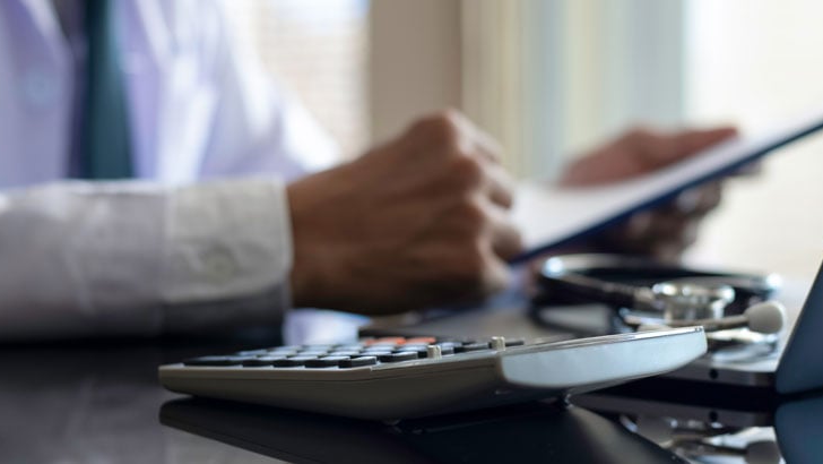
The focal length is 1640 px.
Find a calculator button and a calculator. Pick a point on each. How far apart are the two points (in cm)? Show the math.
Calculator button: pixel (217, 360), depth ≈ 59.5 cm
Calculator: pixel (431, 372), depth ≈ 51.1 cm
Gap across the image ≈ 7.6 cm
Depth gap = 59.5 − 51.1 = 8.4 cm
Distance = √(gap across the image² + depth gap²) = √(7.6² + 8.4²) = 11.3 cm
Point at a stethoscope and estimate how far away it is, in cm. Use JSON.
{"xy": [666, 295], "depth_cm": 64.9}
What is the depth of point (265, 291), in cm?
80.7
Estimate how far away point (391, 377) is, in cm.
52.0
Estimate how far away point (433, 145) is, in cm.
89.0
